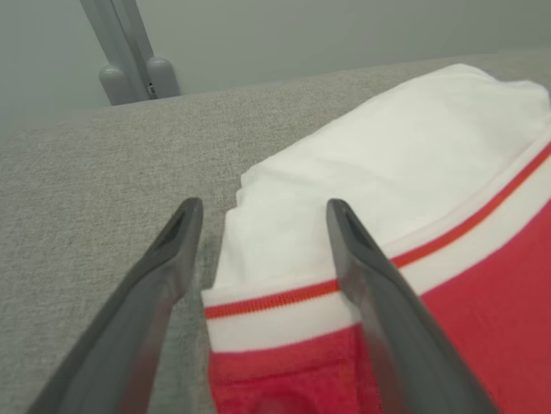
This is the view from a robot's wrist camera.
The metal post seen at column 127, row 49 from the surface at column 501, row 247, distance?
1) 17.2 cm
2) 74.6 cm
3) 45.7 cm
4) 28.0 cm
3)
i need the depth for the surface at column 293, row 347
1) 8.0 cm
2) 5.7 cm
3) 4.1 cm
1)
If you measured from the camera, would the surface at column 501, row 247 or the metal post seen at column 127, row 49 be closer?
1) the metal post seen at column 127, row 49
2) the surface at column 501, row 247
2)
